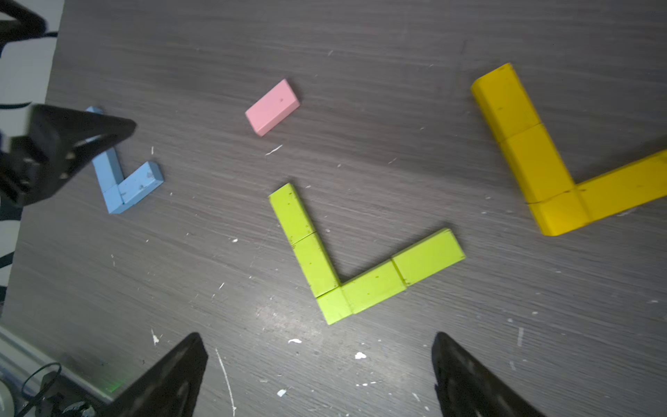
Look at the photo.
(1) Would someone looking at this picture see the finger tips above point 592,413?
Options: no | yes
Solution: yes
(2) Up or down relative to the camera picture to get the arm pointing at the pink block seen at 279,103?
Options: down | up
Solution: up
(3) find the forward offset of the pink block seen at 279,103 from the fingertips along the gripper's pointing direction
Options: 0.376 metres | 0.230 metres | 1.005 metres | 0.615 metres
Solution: 0.230 metres
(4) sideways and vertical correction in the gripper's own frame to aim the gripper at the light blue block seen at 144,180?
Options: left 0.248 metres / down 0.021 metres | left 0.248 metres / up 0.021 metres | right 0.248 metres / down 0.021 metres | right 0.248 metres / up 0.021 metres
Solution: left 0.248 metres / down 0.021 metres
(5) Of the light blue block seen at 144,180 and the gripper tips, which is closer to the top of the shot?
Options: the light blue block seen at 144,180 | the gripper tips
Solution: the light blue block seen at 144,180
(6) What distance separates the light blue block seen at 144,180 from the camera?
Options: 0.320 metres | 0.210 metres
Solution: 0.320 metres
